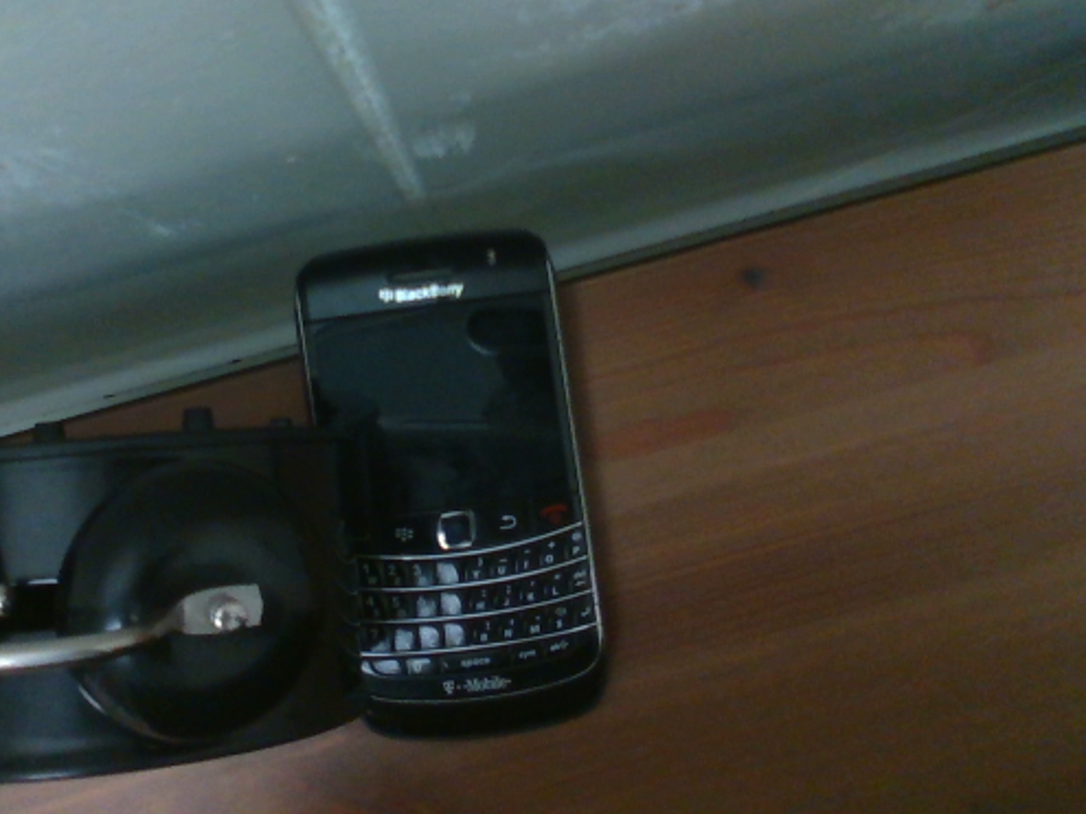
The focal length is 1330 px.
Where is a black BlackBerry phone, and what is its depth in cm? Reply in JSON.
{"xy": [450, 472], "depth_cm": 28.7}
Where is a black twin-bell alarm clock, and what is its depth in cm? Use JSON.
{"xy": [58, 604], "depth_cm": 19.5}
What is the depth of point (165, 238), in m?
0.27
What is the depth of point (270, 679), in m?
0.20
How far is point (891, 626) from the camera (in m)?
0.29
